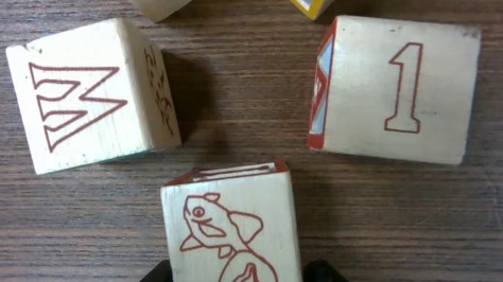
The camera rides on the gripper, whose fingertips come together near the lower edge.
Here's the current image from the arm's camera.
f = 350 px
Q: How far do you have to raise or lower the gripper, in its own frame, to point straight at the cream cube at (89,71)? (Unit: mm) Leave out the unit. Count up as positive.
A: 56
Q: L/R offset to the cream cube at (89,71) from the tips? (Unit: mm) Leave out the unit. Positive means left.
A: 34
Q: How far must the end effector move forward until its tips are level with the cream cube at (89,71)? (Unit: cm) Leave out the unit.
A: 0.6
